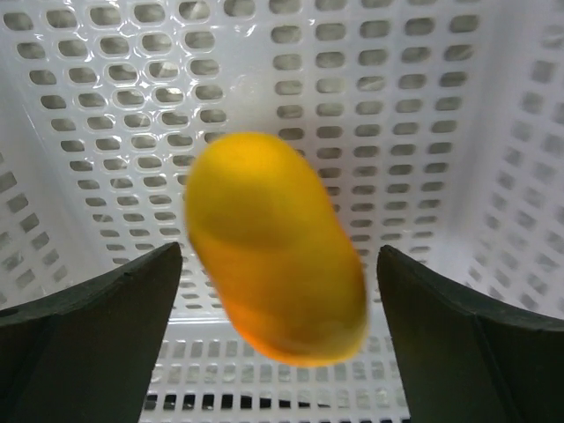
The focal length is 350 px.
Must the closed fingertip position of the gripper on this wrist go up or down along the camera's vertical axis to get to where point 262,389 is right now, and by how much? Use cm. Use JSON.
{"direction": "down", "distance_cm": 8.1}

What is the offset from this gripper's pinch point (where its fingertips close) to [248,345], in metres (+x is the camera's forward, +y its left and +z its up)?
(0.056, 0.019, -0.062)

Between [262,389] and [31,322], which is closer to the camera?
[31,322]

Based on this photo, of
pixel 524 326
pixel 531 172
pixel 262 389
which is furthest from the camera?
pixel 262 389

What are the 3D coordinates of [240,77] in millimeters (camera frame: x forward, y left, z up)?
(132, 19, 51)

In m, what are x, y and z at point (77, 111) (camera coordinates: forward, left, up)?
(0.139, 0.086, 0.040)

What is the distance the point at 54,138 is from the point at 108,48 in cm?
4.9

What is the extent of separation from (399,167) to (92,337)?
13.0 cm

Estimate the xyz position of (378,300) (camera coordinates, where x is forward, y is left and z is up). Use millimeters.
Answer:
(202, -52, -53)

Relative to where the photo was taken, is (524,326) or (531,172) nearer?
(524,326)

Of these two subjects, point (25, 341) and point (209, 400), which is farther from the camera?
point (209, 400)

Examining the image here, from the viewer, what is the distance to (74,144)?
14.8cm

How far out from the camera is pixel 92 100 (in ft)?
0.449

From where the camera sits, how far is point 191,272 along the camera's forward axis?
0.189 metres

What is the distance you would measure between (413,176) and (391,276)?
0.053m

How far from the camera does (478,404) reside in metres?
0.070

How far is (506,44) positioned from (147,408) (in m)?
0.237

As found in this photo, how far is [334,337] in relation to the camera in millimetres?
125

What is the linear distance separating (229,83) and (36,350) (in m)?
0.105

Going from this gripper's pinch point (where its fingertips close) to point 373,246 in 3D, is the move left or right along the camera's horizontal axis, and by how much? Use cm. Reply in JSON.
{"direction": "right", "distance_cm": 4.9}

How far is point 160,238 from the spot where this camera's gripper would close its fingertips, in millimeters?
66

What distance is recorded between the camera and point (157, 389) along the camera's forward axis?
0.191 m

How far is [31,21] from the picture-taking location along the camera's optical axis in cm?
12.1

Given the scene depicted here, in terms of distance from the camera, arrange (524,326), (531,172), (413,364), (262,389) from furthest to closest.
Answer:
1. (262,389)
2. (531,172)
3. (413,364)
4. (524,326)

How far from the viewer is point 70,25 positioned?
0.400 feet

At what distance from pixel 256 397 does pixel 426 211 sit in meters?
0.133

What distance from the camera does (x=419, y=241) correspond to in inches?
6.94
